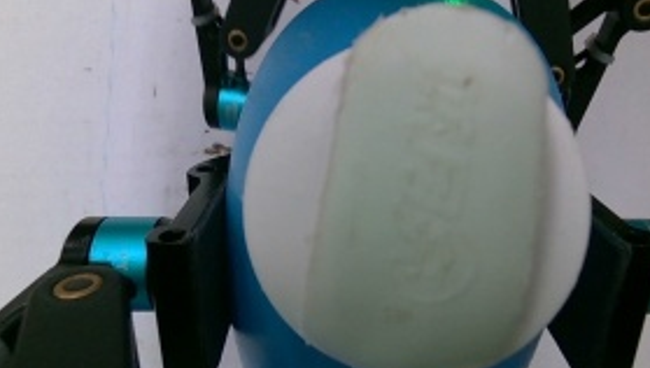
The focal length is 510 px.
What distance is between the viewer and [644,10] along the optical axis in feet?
0.41

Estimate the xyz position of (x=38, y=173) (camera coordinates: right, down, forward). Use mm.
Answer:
(-156, -6, 276)

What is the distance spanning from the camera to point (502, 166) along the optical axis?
0.202 feet

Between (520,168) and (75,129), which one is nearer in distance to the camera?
(520,168)

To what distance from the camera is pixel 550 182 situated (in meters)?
0.06

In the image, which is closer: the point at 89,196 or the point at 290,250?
the point at 290,250

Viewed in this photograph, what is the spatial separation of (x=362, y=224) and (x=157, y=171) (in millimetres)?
230

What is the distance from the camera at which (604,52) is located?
0.13m

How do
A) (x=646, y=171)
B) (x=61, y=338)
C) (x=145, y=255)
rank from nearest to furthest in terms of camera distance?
(x=61, y=338) < (x=145, y=255) < (x=646, y=171)

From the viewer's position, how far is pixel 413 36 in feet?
0.20

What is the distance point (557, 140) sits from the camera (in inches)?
2.55

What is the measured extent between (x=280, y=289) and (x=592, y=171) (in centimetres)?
24.3

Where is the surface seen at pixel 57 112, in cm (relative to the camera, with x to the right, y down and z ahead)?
(-14.6, -3.9, 27.6)

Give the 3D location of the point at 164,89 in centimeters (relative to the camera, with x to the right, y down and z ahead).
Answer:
(-8.7, -5.1, 27.3)

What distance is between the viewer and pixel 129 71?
274mm

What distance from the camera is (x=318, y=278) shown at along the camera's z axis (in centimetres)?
6.5

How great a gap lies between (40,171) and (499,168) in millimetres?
278

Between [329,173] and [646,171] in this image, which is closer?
[329,173]

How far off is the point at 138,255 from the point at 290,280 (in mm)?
30

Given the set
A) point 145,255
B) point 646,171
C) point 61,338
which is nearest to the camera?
point 61,338

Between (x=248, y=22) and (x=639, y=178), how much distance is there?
0.746 feet

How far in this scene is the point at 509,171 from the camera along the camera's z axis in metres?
0.06

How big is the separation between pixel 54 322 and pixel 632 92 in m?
0.28
